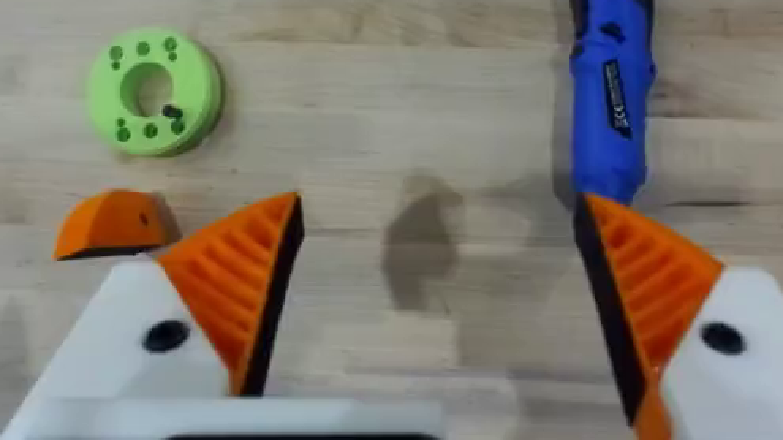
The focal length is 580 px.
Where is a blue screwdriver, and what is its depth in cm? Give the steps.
Pixel: (611, 43)
Opposite edges: (571, 54), (652, 54)
Size in the image = 652 - 571 = 81 px
Actual size ≈ 5.1 cm
Depth = focal length * actual size / size in the image = 580 * 5.1 / 81 = 36.5 cm
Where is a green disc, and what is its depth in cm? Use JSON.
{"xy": [154, 91], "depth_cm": 41.4}
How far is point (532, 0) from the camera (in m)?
0.412
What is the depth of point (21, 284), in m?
0.410
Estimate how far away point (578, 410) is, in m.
0.390
